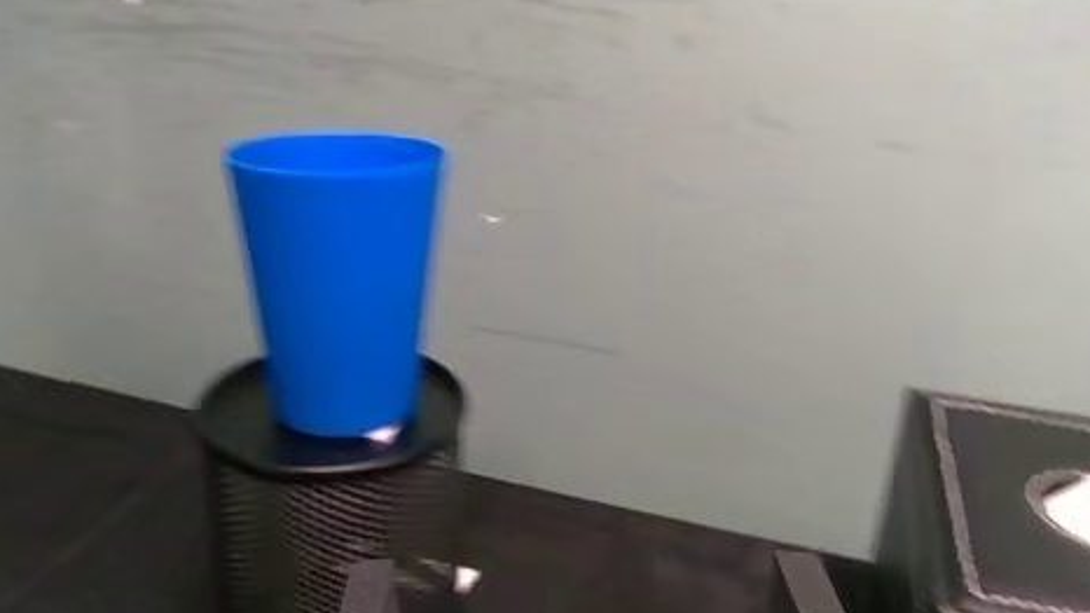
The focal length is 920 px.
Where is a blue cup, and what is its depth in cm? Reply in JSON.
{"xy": [335, 204], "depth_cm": 24.1}
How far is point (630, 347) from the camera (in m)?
0.680
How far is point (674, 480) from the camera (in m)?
0.704
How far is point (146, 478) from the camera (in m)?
0.420
